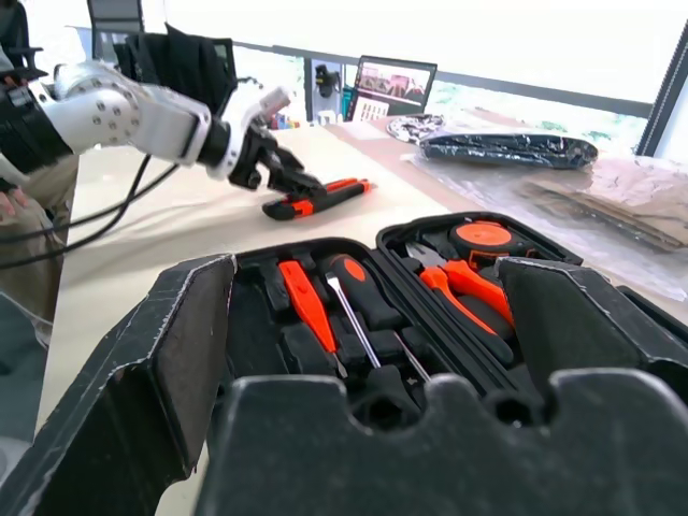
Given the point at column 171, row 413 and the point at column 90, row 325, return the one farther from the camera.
The point at column 90, row 325.

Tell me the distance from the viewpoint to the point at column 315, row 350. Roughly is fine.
Approximately 25 centimetres.

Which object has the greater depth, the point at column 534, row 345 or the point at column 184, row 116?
The point at column 184, row 116.

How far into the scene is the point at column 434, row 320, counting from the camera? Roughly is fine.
Approximately 27 centimetres.

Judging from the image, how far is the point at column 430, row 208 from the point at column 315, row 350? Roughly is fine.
Approximately 30 centimetres.

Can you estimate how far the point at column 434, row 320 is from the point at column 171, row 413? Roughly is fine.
Approximately 22 centimetres.

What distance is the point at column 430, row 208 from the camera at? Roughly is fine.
Approximately 50 centimetres.

